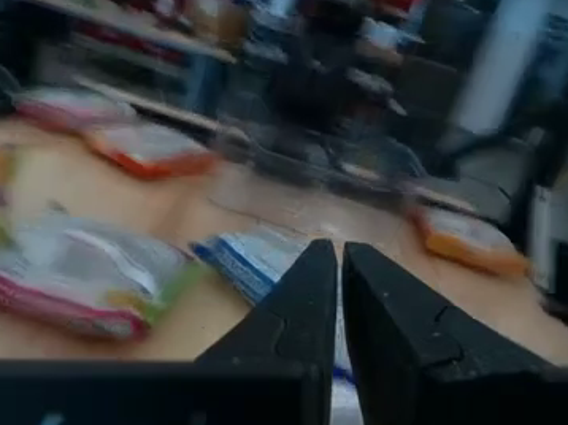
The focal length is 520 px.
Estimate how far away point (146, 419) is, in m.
0.035
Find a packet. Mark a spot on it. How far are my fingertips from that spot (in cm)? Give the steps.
Where the fingertips would meet: at (346, 267), depth ~ 11.0 cm
Packet: at (81, 275), depth ~ 34.1 cm
Ahead = object depth - fingertip depth = 34.1 - 11.0 = 23.1 cm
Right of the fingertips ~ -15.5 cm
Down from the fingertips ~ 4.6 cm
Straight-line distance = sqrt(ahead**2 + right**2 + down**2) = sqrt(23.1**2 + (-15.5)**2 + 4.6**2) = 28.2 cm
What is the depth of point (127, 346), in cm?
34.3
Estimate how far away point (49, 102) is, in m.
0.658
